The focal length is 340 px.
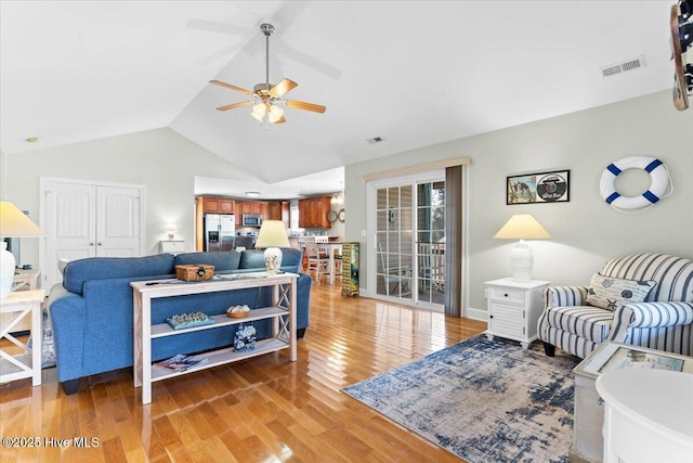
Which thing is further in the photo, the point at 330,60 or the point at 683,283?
the point at 330,60

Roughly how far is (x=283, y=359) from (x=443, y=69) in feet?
10.4

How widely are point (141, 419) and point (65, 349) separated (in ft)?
2.55

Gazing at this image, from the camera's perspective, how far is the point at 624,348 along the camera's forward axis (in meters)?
1.83

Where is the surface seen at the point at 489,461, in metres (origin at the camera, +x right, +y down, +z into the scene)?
(0.71, 1.13, 1.69)

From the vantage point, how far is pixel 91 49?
2785 millimetres

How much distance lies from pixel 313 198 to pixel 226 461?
851cm

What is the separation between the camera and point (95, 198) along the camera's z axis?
19.0 feet

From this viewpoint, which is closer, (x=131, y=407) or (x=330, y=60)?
(x=131, y=407)

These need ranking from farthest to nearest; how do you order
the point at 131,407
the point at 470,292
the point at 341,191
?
the point at 341,191 → the point at 470,292 → the point at 131,407

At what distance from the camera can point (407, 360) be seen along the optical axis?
2.97 m

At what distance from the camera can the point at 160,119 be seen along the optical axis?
226 inches

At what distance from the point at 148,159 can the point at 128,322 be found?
15.4ft

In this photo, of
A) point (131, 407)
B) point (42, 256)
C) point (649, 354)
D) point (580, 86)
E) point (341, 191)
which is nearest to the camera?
point (649, 354)

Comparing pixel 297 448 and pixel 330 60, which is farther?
pixel 330 60

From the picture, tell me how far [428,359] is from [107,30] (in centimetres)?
366

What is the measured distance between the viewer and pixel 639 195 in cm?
312

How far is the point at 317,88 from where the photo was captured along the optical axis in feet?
13.8

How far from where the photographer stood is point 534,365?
2.83m

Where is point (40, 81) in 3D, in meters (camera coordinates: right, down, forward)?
(-2.77, -1.35, 3.10)

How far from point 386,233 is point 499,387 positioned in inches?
131

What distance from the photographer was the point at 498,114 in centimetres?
388

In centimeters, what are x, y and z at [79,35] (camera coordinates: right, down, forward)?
(-198, -145, 254)
